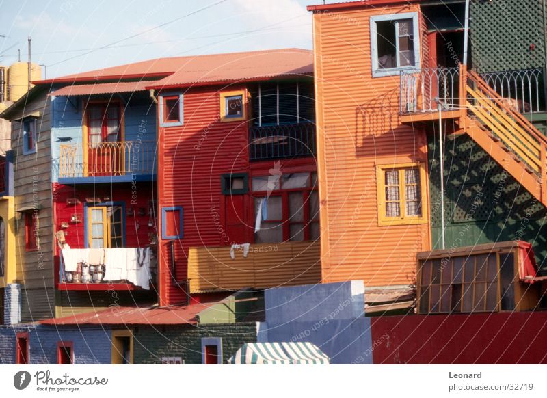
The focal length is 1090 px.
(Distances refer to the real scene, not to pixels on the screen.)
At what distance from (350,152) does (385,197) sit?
1506 mm

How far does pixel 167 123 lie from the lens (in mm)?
33125

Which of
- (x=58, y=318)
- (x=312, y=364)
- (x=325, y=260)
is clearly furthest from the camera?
(x=58, y=318)

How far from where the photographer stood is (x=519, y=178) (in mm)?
25453

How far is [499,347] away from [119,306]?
1427 centimetres

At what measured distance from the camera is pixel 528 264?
23359mm

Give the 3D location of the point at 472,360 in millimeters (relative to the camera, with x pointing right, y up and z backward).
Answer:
(4223, -3424, -23156)

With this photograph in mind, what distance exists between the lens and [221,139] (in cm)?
3259

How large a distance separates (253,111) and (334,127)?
4617 mm

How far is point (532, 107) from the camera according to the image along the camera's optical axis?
28312 millimetres

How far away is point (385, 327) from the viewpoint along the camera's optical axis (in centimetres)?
2497

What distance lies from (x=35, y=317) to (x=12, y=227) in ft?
10.6

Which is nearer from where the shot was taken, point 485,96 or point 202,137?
point 485,96

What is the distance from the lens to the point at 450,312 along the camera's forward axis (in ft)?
78.2

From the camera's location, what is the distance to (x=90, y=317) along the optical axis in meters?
32.4

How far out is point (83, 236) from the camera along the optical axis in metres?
34.8

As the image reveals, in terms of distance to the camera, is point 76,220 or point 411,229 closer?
point 411,229

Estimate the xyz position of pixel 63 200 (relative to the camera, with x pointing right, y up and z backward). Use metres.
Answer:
(-6.74, -0.05, -34.91)

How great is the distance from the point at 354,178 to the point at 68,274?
10.3 m

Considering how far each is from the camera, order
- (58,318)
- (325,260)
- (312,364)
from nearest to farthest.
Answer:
(312,364), (325,260), (58,318)

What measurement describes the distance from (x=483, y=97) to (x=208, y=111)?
928 centimetres

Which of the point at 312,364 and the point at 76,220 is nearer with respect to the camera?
the point at 312,364

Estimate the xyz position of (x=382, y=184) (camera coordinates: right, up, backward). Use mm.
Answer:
(2799, 377, -27953)
